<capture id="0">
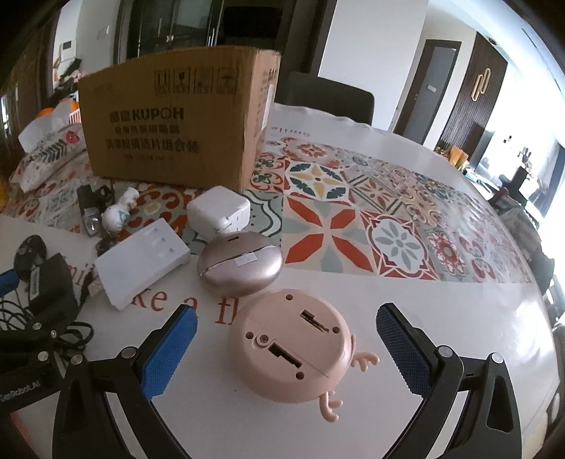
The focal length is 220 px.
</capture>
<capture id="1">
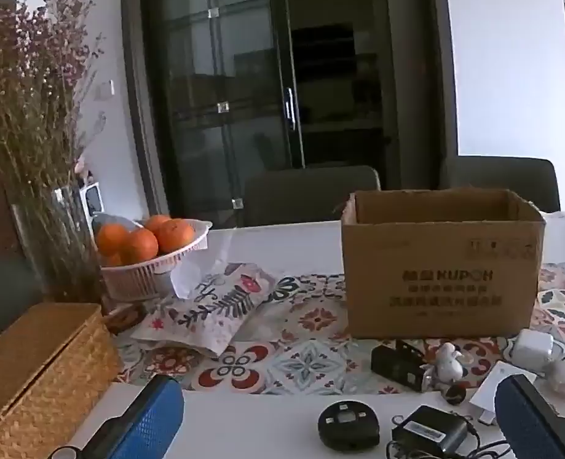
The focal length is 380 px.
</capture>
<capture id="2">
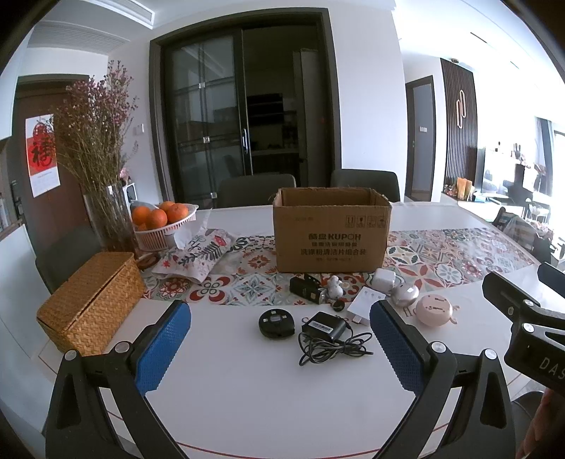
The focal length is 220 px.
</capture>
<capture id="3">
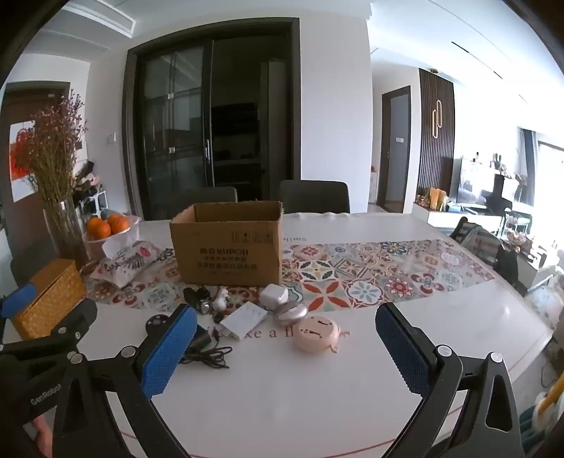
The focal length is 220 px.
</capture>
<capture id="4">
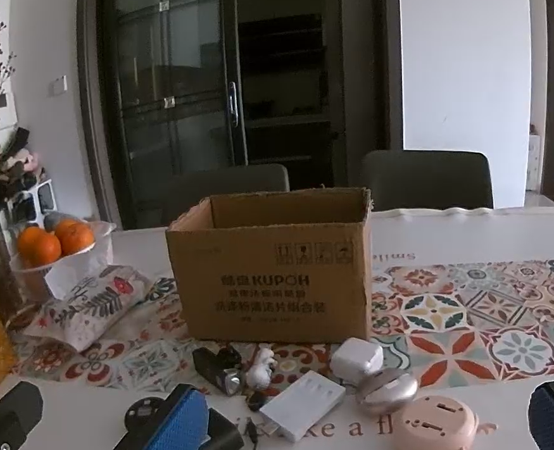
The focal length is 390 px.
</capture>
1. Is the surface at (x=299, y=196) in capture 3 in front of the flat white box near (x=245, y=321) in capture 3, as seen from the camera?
no
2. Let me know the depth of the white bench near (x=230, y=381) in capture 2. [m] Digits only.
0.244
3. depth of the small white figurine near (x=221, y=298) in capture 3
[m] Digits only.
0.385
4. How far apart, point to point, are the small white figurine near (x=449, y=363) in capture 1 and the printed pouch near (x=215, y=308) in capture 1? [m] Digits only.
0.290
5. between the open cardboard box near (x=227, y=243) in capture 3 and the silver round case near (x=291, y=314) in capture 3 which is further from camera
open cardboard box
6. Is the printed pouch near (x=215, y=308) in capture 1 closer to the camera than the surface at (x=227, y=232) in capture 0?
no
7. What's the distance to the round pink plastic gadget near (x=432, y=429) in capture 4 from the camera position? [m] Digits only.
0.256
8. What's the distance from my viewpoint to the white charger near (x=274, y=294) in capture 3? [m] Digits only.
0.395
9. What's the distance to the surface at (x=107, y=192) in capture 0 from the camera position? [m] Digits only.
0.175
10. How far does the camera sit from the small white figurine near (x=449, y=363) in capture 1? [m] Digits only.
0.336
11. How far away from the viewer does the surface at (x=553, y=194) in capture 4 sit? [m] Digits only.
3.168
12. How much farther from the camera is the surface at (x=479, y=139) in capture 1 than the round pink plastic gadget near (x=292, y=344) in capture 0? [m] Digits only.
1.390
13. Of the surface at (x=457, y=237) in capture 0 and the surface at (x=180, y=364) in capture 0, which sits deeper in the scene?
surface at (x=457, y=237) in capture 0
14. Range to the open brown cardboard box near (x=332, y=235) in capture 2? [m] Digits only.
0.404
